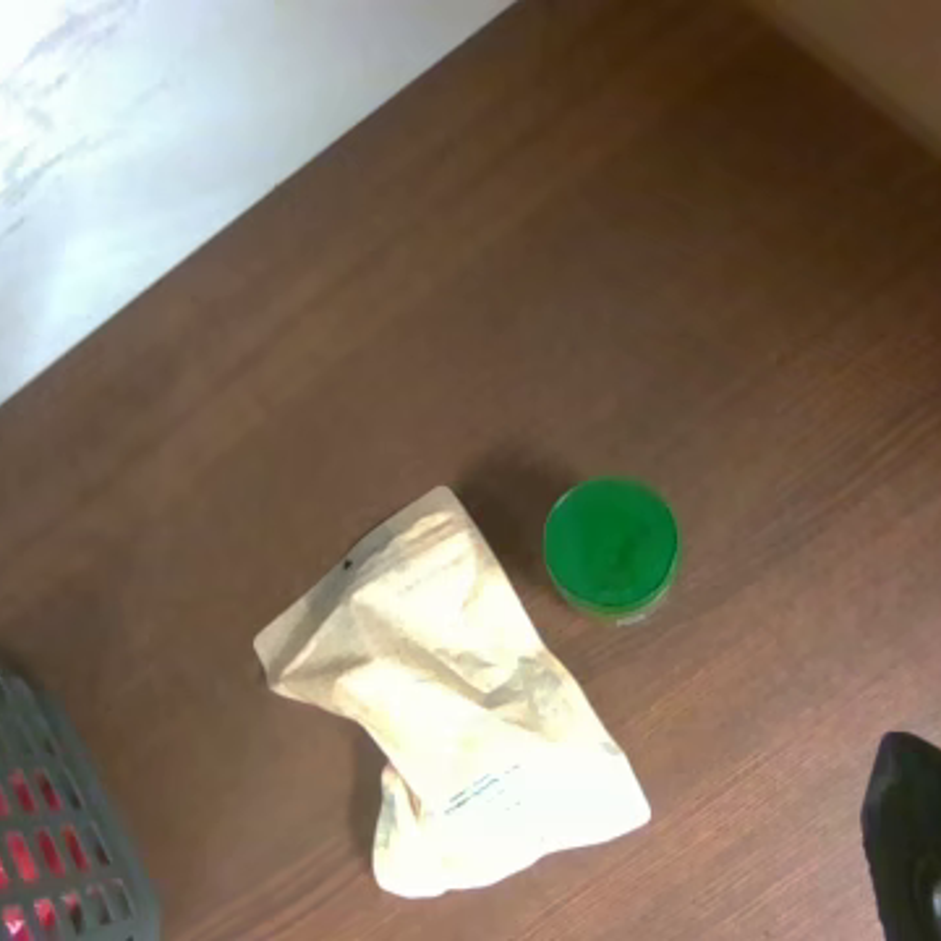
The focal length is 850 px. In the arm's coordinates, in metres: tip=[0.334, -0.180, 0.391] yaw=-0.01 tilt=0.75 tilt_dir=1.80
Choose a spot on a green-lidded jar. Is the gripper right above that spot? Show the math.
Green-lidded jar: pixel (612, 534)
Spot straight below the gripper: (594, 739)
Offset right in the picture ≈ 0.016 m
Offset up in the picture ≈ 0.097 m
Picture right, in the arm's axes = (cos(yaw), sin(yaw)) = (cos(-0.01), sin(-0.01)) = (1.000, -0.010)
Picture up, in the arm's axes = (-sin(yaw), cos(yaw)) = (0.010, 1.000)
Move = offset right · picture right + offset up · picture up = 0.016 · (1.000, -0.010) + 0.097 · (0.010, 1.000) = (0.017, 0.097) m
Target = tip + move = (0.334, -0.180) + (0.017, 0.097) = (0.351, -0.083) m
Distance to move = √(0.017² + 0.097²) = 0.098 m
Lined up (within 0.02 m)? 0.098 ≥ 0.02, so no
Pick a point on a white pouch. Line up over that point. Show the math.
White pouch: pixel (403, 644)
Spot straight below the gripper: (594, 739)
Offset right in the picture ≈ -0.102 m
Offset up in the picture ≈ 0.050 m
Picture right, in the arm's axes = (cos(yaw), sin(yaw)) = (cos(-0.01), sin(-0.01)) = (1.000, -0.010)
Picture up, in the arm's axes = (-sin(yaw), cos(yaw)) = (0.010, 1.000)
Move = offset right · picture right + offset up · picture up = -0.102 · (1.000, -0.010) + 0.050 · (0.010, 1.000) = (-0.101, 0.051) m
Target = tip + move = (0.334, -0.180) + (-0.101, 0.051) = (0.233, -0.129) m
Distance to move = √((-0.101)² + 0.051²) = 0.113 m
Lined up before the move (within 0.02 m)? 0.113 ≥ 0.02, so no
